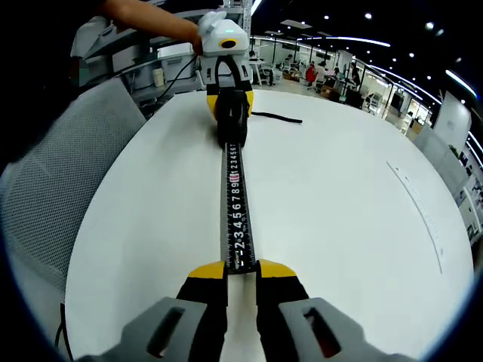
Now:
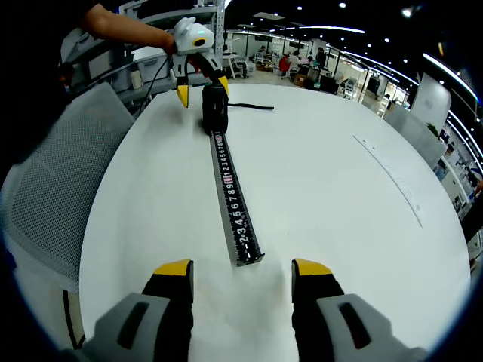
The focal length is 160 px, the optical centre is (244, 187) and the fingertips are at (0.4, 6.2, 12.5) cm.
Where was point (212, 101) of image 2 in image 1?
[228, 106]
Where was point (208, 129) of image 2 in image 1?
[222, 138]
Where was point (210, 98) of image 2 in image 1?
[227, 103]
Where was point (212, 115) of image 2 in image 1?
[227, 122]
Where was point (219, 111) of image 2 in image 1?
[237, 119]
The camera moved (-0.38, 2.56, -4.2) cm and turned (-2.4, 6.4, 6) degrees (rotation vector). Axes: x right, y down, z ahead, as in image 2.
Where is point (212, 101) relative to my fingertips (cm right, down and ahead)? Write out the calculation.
Match in image 1: (228, 106)
Lens distortion: too large to triangulate
Estimated depth: about 24.4 cm
Right of the camera: about -5.5 cm
Down from the camera: about -14.8 cm
From the fingertips = (right, down, depth) - fingertips = (-5.5, -14.8, 24.4) - (0.4, 6.2, 12.5) = (-5.9, -21.0, 11.9) cm
Would closing now pinch that exact spot? no
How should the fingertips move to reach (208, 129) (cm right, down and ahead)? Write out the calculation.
Match in image 1: (222, 138)
Lens distortion: too large to triangulate
Estimated depth: about 27.8 cm
Right of the camera: about -6.6 cm
Down from the camera: about -10.7 cm
From the fingertips = (right, down, depth) - fingertips = (-6.6, -10.7, 27.8) - (0.4, 6.2, 12.5) = (-7.0, -16.9, 15.3) cm
Would closing now pinch that exact spot? no
